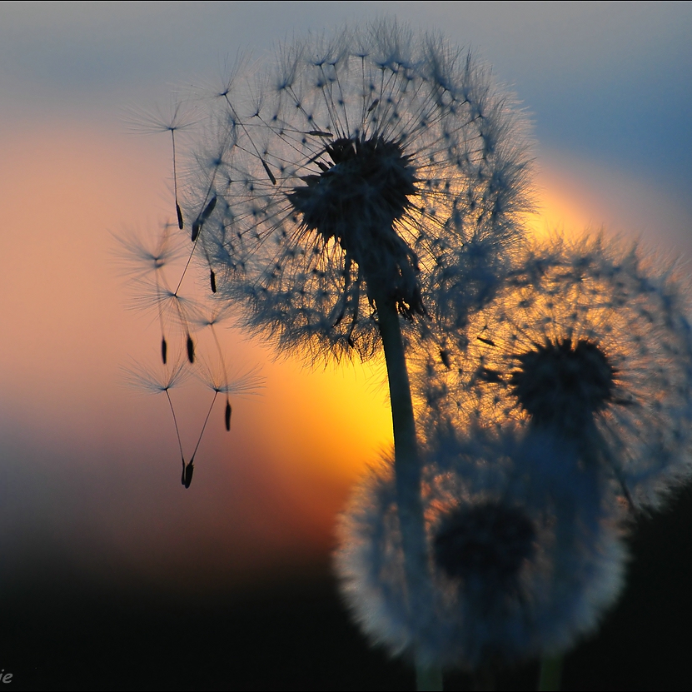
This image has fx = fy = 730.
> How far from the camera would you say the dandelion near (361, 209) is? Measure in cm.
~9.5 centimetres
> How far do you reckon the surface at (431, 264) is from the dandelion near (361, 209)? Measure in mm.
~13 millimetres
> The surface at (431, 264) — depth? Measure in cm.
~10.0 centimetres
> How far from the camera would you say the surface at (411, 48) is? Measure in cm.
~10.6 centimetres
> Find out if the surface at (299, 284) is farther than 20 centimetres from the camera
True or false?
false
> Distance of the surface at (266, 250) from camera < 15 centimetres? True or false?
true
